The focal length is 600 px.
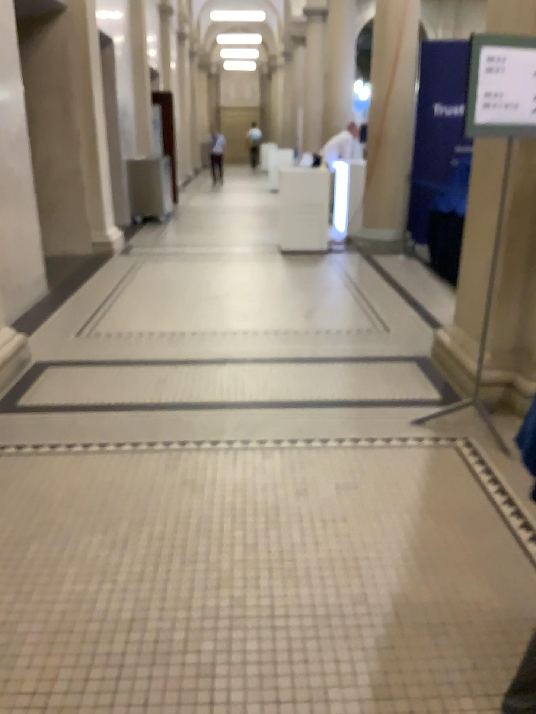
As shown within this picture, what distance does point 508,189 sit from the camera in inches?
107

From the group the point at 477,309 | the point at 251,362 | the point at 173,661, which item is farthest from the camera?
the point at 251,362

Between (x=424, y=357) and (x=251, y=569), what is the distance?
2.38m

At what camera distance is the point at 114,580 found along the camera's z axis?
6.74 feet

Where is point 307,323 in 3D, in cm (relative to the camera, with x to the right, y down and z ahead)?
(32, -20, 476)

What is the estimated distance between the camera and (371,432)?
10.1 feet

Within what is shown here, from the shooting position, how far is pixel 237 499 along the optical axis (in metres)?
2.51

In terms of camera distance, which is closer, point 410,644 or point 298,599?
point 410,644

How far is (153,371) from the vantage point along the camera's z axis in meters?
3.87

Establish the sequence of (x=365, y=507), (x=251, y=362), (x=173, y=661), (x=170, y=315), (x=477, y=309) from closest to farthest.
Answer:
(x=173, y=661), (x=365, y=507), (x=477, y=309), (x=251, y=362), (x=170, y=315)

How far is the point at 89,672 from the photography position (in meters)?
1.71

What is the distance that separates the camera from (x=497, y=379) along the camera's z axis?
3361 millimetres

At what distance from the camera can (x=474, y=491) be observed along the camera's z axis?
255 cm

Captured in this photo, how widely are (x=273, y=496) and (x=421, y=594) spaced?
744 mm

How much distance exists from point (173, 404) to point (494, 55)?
2.30m

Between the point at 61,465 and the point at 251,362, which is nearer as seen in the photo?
the point at 61,465

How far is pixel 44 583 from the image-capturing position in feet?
6.70

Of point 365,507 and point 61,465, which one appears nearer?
point 365,507

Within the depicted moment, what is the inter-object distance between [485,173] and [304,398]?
1514mm

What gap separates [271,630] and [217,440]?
1.24 metres

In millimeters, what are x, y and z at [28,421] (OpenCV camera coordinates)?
(-1258, 379, 3180)

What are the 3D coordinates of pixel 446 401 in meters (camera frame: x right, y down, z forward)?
(1.01, 0.29, 3.38)

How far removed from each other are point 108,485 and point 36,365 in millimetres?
1615
